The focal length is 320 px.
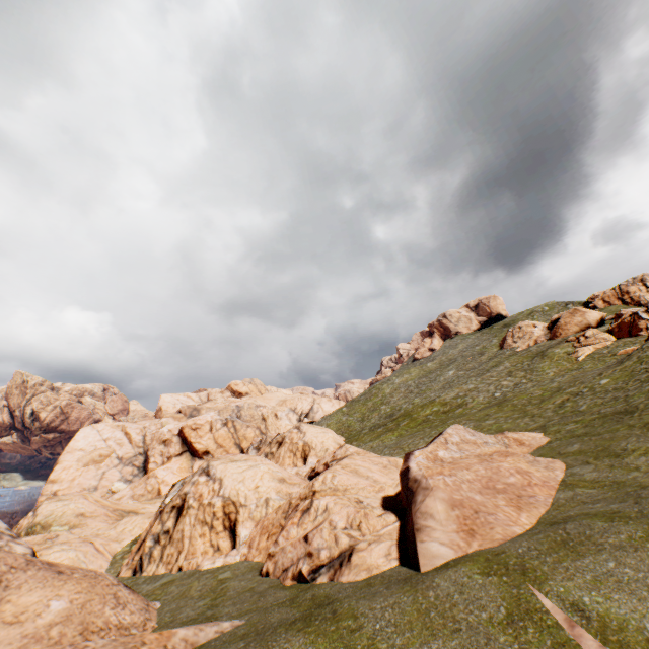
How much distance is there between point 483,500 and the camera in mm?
10031

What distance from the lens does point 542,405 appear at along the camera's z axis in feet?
97.3

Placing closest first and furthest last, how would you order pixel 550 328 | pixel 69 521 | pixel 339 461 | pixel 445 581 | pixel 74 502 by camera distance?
pixel 445 581 < pixel 339 461 < pixel 69 521 < pixel 74 502 < pixel 550 328

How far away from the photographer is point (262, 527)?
17531 mm

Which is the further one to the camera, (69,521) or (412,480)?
(69,521)

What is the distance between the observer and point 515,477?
38.7ft

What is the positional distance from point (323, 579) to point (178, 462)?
6929cm

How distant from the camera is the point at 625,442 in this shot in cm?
1306

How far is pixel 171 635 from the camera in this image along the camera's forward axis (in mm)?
7977

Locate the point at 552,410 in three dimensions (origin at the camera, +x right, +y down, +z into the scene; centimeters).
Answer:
(1883, 709, 2684)

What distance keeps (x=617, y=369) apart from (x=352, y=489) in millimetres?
27888

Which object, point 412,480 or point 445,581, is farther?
point 412,480

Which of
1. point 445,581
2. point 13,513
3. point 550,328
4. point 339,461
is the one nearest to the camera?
point 445,581

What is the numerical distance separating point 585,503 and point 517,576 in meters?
5.28

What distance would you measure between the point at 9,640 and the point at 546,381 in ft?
166

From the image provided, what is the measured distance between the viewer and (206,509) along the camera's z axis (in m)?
20.3

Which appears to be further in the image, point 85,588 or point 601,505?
point 85,588

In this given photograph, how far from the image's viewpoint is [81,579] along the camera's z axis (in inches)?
464

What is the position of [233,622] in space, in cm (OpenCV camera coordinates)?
(-241, 790, 861)

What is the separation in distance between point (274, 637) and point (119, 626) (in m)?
8.42

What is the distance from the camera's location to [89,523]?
32.6 m

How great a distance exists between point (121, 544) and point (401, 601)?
1126 inches

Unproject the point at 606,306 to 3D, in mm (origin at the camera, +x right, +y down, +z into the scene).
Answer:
(66905, -4204, 76875)
